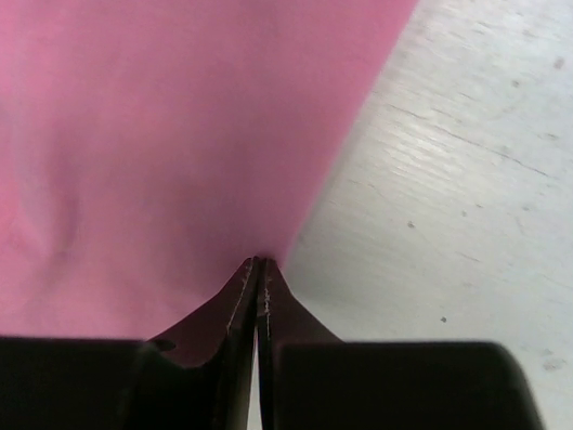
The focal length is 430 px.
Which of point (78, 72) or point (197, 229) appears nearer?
point (78, 72)

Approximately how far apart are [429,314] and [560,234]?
5.0 centimetres

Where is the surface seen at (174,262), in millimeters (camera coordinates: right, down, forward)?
(-41, 17, 154)

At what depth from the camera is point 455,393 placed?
0.033m

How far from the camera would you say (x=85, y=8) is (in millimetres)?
113

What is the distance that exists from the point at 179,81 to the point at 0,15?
52mm

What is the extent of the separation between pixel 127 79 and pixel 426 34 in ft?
0.272

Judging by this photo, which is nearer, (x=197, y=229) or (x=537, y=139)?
(x=537, y=139)

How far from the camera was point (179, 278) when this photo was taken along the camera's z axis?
15.7 centimetres

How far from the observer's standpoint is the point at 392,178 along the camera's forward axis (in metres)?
0.131

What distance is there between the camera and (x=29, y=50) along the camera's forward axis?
119 mm

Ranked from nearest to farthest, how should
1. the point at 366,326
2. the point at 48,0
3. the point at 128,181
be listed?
the point at 48,0
the point at 128,181
the point at 366,326

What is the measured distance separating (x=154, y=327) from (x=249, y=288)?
75 millimetres

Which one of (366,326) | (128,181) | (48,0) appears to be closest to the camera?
(48,0)

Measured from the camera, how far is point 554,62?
0.360 ft

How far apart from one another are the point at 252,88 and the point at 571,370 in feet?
0.518

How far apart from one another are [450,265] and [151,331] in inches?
4.64

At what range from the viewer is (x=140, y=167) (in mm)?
136

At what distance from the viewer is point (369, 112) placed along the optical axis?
0.121m

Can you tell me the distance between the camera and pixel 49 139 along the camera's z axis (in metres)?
0.131

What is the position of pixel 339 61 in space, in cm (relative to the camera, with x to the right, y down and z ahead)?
(1.4, -4.1, 11.4)

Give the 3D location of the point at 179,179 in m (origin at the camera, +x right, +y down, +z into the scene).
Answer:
(-0.035, -0.012, 0.136)
